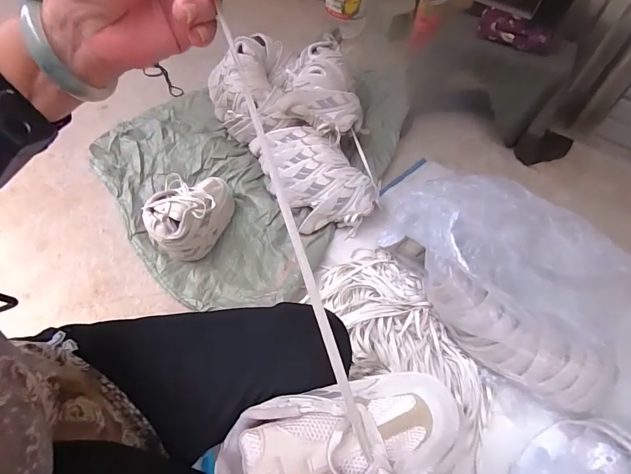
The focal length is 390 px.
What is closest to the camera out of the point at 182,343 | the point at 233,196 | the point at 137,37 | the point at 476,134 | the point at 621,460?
the point at 137,37

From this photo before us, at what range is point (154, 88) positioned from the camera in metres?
1.288

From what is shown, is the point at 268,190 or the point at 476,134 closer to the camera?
the point at 268,190

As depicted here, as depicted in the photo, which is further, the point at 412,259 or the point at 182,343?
the point at 412,259

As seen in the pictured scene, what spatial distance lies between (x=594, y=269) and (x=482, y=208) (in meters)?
0.230

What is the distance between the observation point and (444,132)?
3.993 ft

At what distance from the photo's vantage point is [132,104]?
1222mm

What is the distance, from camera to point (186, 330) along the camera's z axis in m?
0.421

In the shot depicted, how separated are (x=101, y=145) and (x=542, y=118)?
1218 mm

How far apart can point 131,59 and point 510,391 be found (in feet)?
2.672

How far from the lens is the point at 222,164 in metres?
1.036

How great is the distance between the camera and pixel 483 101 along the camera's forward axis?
115.0cm

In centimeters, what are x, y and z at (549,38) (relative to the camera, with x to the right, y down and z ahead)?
(61.9, -53.3, 108.4)

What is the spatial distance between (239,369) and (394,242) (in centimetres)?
59.3

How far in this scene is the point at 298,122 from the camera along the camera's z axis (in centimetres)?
102.8

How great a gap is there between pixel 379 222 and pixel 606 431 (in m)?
0.565

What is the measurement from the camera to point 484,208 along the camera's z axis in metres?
0.721

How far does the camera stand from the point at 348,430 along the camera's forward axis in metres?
0.342

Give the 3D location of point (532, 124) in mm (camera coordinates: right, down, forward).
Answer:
(589, -311, 1117)

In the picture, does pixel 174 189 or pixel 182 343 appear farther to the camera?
pixel 174 189

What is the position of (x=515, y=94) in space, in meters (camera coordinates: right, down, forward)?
(0.543, -0.393, 1.110)

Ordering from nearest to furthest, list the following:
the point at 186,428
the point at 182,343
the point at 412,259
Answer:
the point at 186,428 < the point at 182,343 < the point at 412,259

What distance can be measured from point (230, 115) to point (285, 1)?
3.091ft
